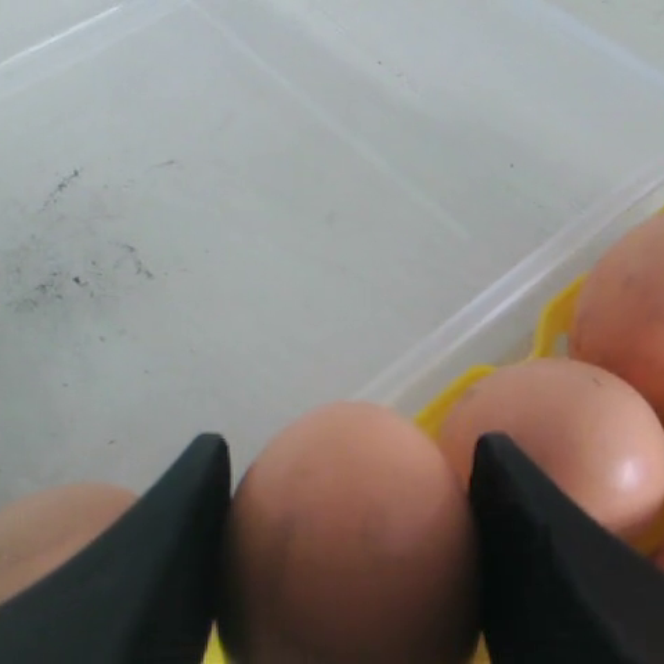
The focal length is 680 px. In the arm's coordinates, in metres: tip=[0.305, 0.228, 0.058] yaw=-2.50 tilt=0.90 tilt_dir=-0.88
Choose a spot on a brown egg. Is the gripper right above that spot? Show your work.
Brown egg: pixel (345, 554)
Spot straight below the gripper: (353, 484)
Offset right in the picture ≈ 0.001 m
Offset up in the picture ≈ -0.017 m
Picture right, in the arm's axes = (cos(yaw), sin(yaw)) = (cos(-2.50), sin(-2.50)) = (-0.801, -0.598)
Picture up, in the arm's axes = (-sin(yaw), cos(yaw)) = (0.598, -0.801)
Move = offset right × picture right + offset up × picture up = 0.001 × (-0.801, -0.598) + (-0.017) × (0.598, -0.801) = (-0.011, 0.013) m
Target = tip + move = (0.305, 0.228) + (-0.011, 0.013) = (0.294, 0.241) m
Distance to move = √((-0.011)² + 0.013²) = 0.017 m
Lined up (within 0.02 m)? 0.017 < 0.02, so yes
